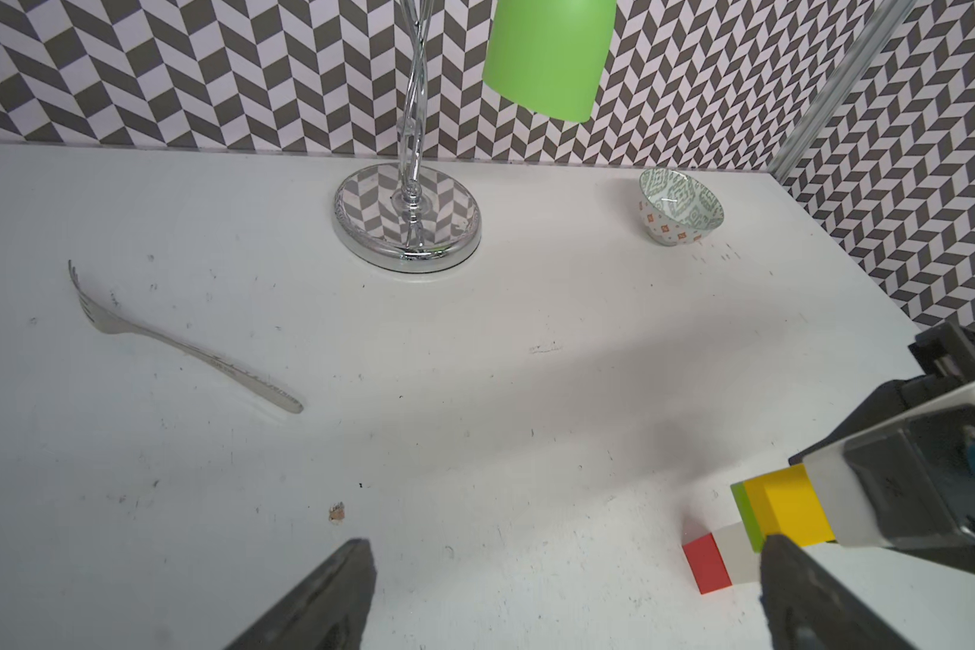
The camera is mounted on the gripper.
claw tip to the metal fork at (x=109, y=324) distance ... 13.9 in
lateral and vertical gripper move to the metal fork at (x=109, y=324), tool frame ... left by 11.8 in / down by 1.6 in
